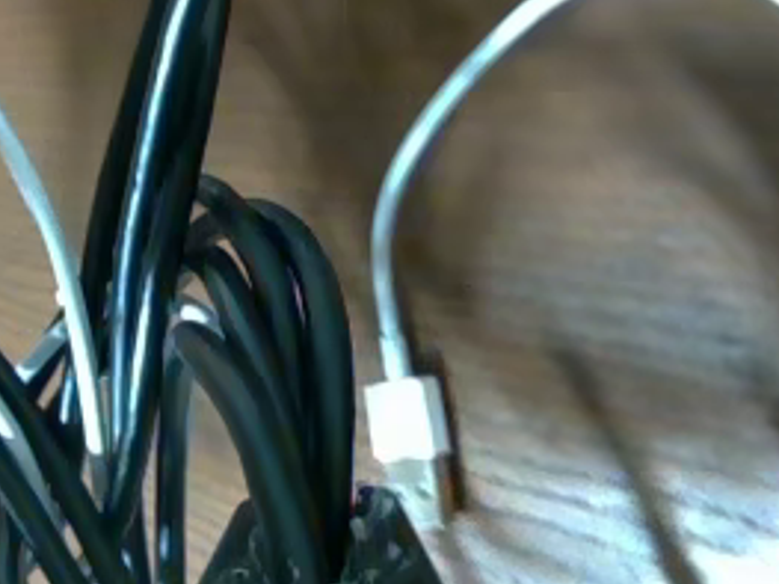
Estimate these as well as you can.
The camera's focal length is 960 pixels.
How wide is the small plug near x=410, y=440, for grasping purposes, in inches? -> Approximately 0.5 inches
In the real world, how long is the small plug near x=410, y=440, in inches? -> Approximately 1.0 inches
